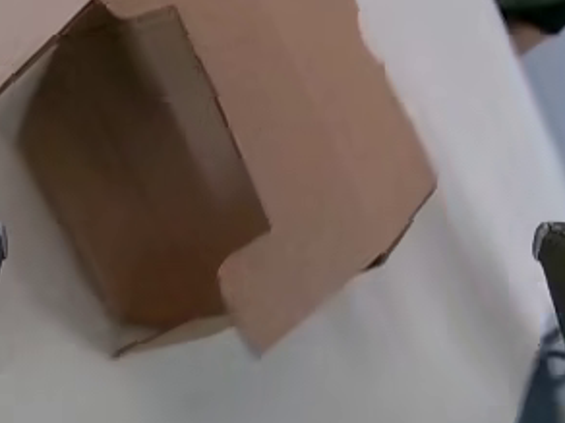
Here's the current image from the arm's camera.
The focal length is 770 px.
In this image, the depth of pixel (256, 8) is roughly 19 centimetres.
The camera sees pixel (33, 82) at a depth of 20 centimetres.
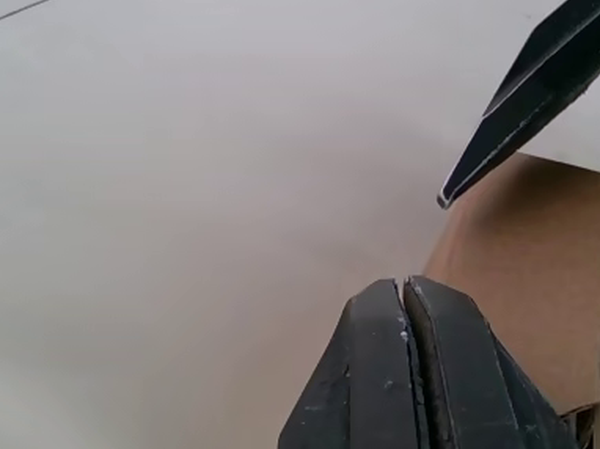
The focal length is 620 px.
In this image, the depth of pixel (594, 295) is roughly 11 centimetres.
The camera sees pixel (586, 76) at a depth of 14 centimetres.
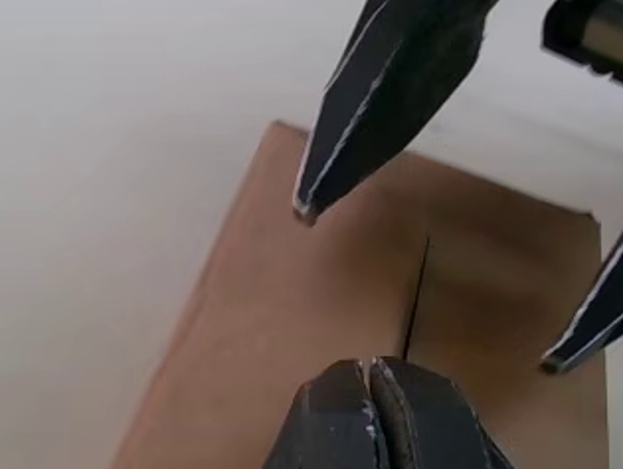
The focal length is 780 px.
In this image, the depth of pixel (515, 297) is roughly 13 centimetres.
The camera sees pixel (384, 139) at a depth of 13 centimetres.
